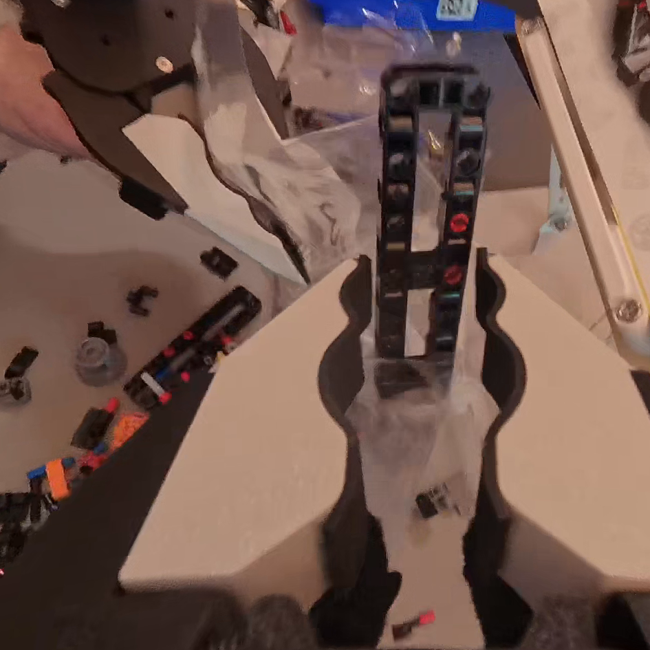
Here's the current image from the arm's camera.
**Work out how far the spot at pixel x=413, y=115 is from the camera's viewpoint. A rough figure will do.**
roughly 5 inches

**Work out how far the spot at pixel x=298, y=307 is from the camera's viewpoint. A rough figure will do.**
roughly 4 inches

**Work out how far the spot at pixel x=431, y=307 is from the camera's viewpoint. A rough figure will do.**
roughly 6 inches

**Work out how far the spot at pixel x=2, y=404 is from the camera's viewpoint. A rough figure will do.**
roughly 15 inches

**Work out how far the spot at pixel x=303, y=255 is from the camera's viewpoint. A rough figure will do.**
roughly 11 inches

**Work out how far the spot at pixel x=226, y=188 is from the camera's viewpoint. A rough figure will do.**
roughly 10 inches

